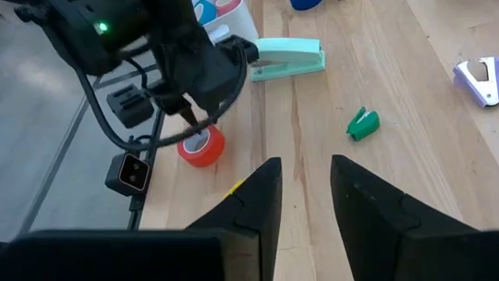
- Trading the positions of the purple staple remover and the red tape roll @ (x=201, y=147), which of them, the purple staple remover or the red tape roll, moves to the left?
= the purple staple remover
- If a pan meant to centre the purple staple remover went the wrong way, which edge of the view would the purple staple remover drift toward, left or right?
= right
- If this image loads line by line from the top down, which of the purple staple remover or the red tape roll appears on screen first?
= the purple staple remover
